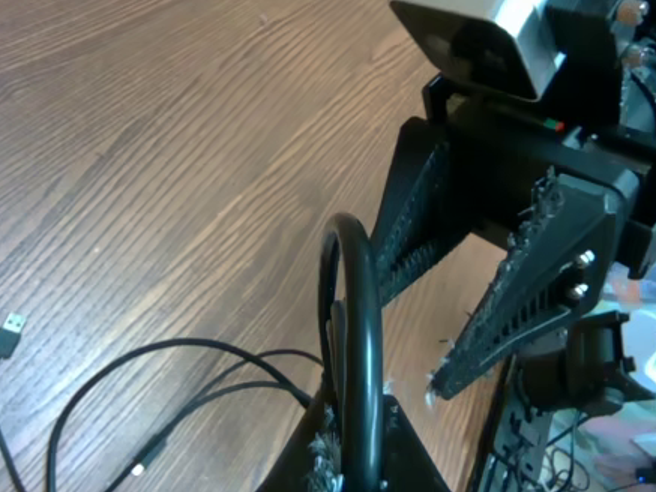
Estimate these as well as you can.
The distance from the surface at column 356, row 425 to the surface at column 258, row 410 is 38.3 cm.
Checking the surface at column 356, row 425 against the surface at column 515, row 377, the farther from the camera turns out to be the surface at column 515, row 377.
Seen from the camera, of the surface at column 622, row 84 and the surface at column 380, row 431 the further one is the surface at column 622, row 84.
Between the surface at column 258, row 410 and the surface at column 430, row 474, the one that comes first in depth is the surface at column 430, row 474.
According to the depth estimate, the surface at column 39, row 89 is 46.1 cm from the camera.
